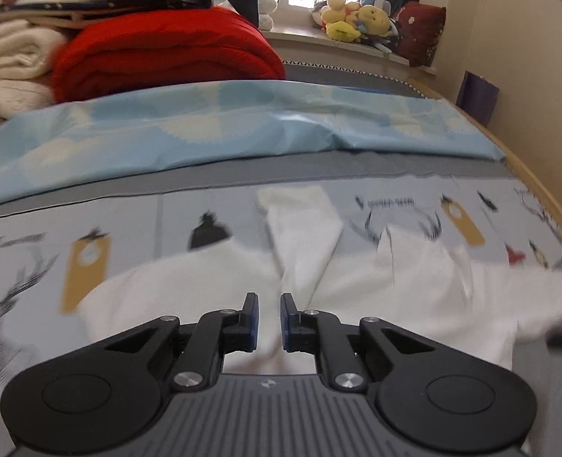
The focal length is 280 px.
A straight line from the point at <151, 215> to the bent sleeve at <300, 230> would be 20.9 centimeters long.
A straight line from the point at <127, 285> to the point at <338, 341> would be 27.7 centimeters long.
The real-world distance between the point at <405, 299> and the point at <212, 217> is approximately 27.7 centimeters.
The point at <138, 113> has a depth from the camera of 48.9 centimeters.
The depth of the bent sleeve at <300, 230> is 37.3 centimeters.
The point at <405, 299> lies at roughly 31.5 centimeters from the camera.
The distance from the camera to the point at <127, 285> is 27.7 centimeters.
